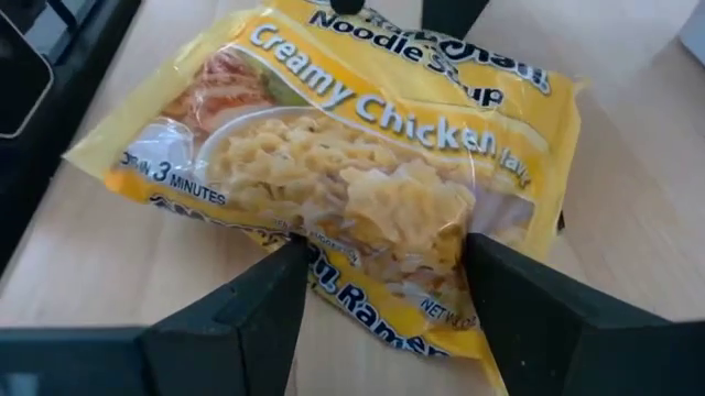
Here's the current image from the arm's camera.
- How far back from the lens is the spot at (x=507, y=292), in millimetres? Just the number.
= 81
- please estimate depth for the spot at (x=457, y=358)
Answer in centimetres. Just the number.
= 10.1
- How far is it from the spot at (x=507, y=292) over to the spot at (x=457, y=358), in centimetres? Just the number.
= 3.2
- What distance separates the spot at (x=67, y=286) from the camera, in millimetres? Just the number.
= 113
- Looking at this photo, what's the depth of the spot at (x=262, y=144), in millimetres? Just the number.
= 97
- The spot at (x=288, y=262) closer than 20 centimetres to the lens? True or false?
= true
